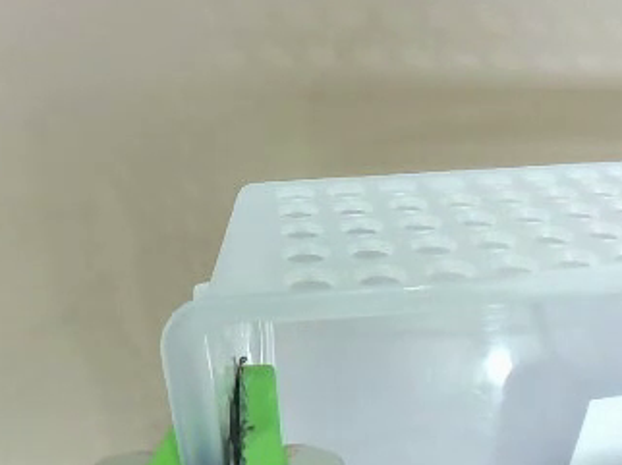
Please determine whether the spot at pixel column 128, row 60 is closer to the camera than the spot at pixel column 85, row 431.
Yes.
What's the distance to the spot at pixel column 356, row 155 from the camera position?
The camera is 18.6 cm from the spot at pixel column 356, row 155.
Camera distance of the spot at pixel column 56, row 224?
Looks like 19.5 cm.
Could you estimate how far the spot at pixel column 49, row 137 is from the camera?
Approximately 18.4 cm.
How far does the spot at pixel column 267, row 64 lie from the point of view of this shot?
The depth is 17.6 cm.
Distance between the spot at pixel column 128, row 60 and the spot at pixel column 56, row 224 please
About 5.4 cm, straight-line.
